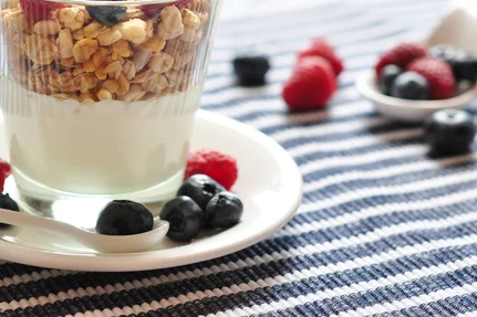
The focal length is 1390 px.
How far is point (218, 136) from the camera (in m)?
0.55
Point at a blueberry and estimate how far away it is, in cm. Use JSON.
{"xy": [124, 219], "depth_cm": 46.5}
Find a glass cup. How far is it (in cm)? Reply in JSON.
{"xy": [97, 71], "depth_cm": 46.0}
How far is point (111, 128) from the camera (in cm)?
47.7
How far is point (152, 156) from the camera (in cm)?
49.4
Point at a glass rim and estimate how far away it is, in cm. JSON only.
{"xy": [92, 2], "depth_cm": 45.1}
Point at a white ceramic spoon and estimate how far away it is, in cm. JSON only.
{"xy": [445, 32], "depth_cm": 67.2}
